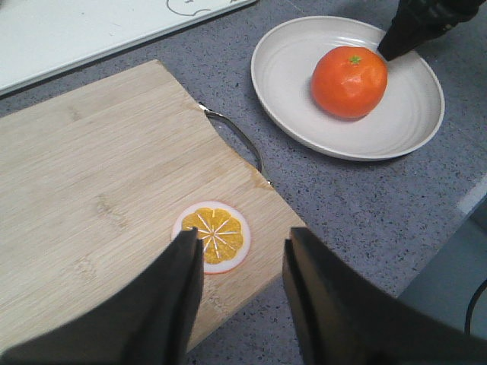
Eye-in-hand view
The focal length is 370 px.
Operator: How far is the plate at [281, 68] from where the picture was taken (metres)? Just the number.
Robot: 0.414
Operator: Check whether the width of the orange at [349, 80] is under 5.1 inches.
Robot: Yes
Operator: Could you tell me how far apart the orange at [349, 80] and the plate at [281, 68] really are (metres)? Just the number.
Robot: 0.089
